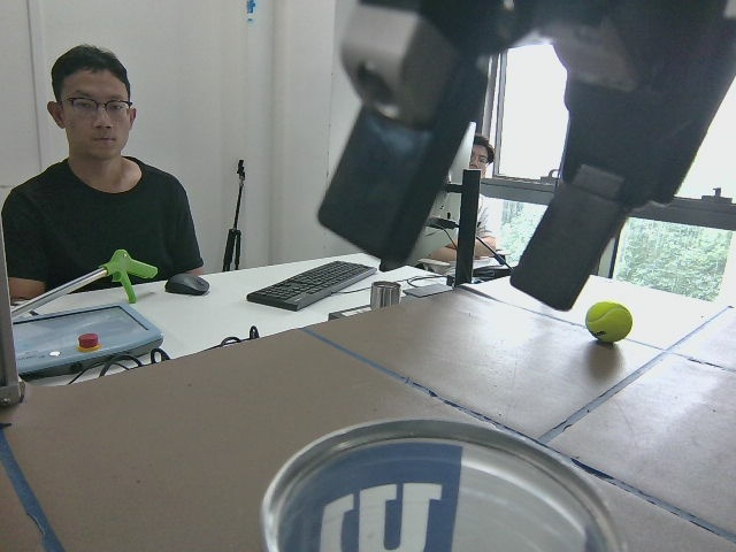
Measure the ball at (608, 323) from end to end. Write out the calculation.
Real size ≈ 6.2 cm
Edges: (608, 301), (608, 342)
Size in the image = 342 - 301 = 41 px
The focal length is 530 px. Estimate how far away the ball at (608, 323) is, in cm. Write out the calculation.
Distance from the camera = focal length · real size / size in the image = 530 · 6.2 / 41 = 80.1 cm
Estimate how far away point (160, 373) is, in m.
0.649
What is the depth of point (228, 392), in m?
0.610
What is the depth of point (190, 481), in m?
0.453
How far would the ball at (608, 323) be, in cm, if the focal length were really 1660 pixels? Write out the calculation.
Distance from the camera = focal length · real size / size in the image = 1660 · 6.2 / 41 = 251.0 cm
